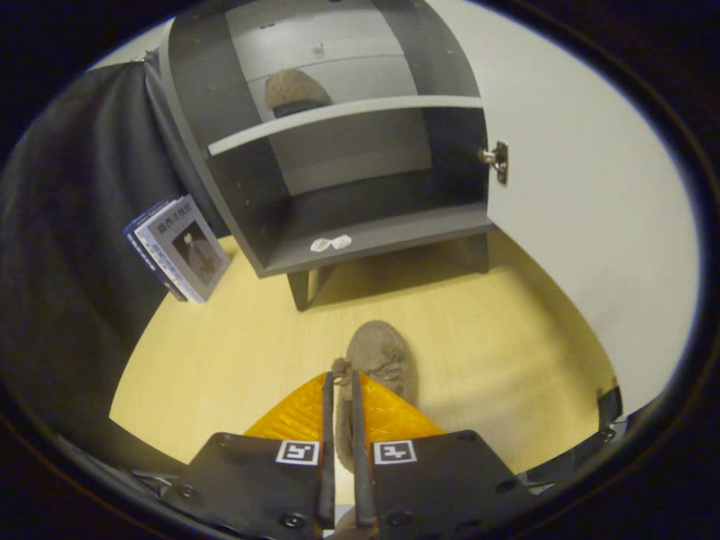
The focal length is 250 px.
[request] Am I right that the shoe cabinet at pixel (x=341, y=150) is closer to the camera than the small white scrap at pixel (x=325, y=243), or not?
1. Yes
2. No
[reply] 2
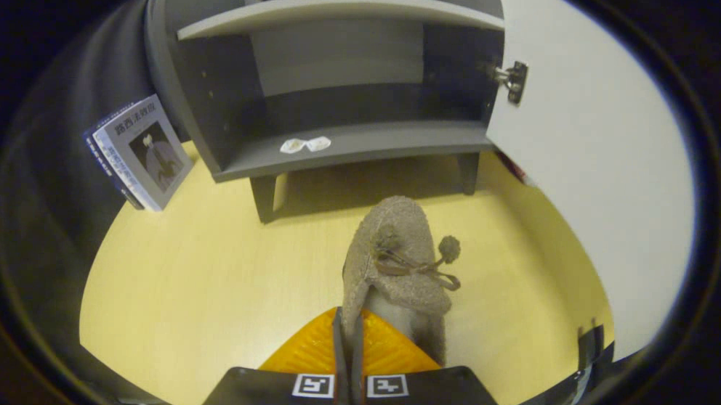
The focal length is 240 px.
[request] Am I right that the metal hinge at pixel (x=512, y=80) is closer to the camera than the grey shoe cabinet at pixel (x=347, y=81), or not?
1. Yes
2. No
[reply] 1
